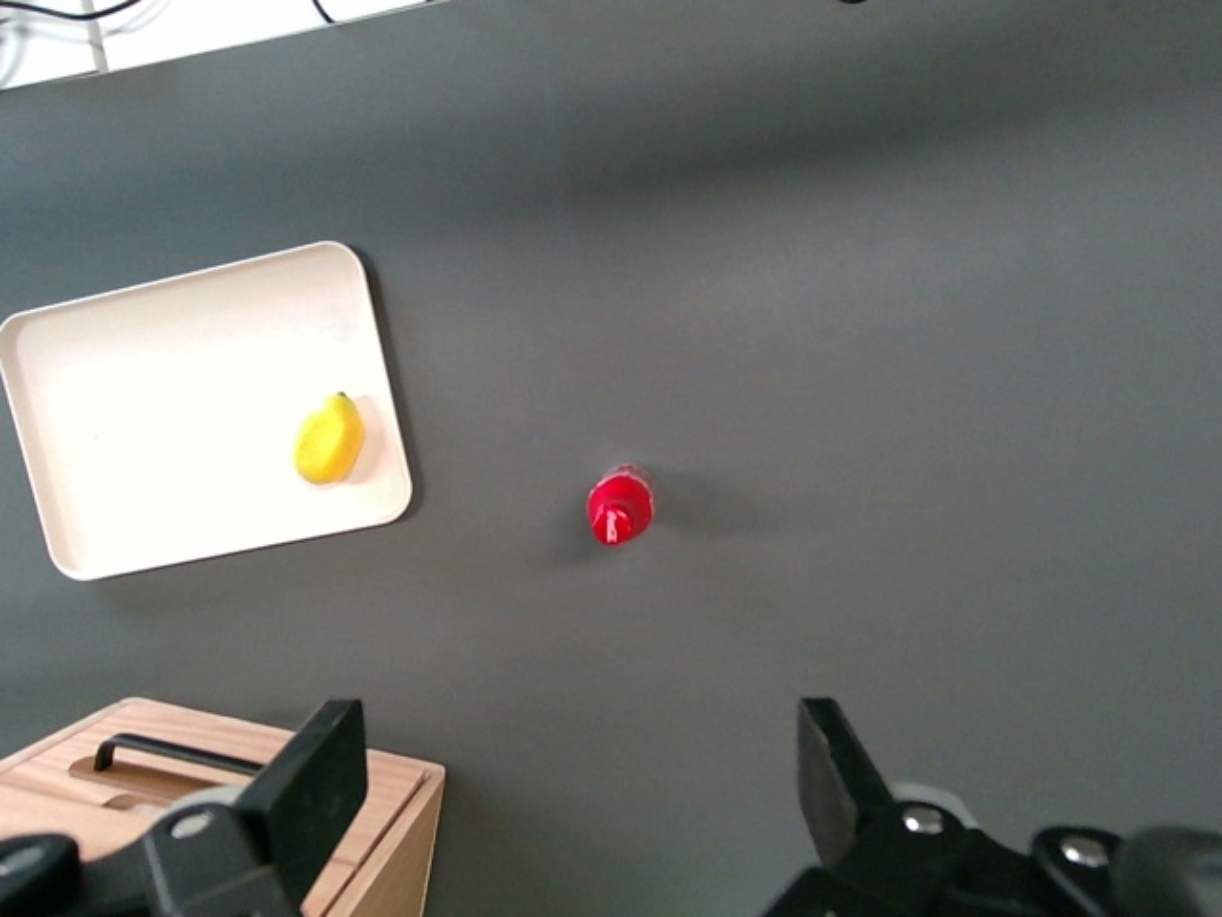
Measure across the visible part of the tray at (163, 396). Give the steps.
Actual span: about 27.0 cm
Edge pixels: (172, 277), (233, 551)
Span in the image = sqrt((233 - 172)^2 + (551 - 277)^2) = 281 px
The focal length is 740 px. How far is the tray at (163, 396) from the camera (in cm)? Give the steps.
Depth = focal length * actual span / span in the image = 740 * 27.0 / 281 = 71.1 cm
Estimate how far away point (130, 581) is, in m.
0.726
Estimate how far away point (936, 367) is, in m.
0.665
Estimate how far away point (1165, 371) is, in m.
0.654
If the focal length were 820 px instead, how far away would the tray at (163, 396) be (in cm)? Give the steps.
Depth = focal length * actual span / span in the image = 820 * 27.0 / 281 = 78.8 cm
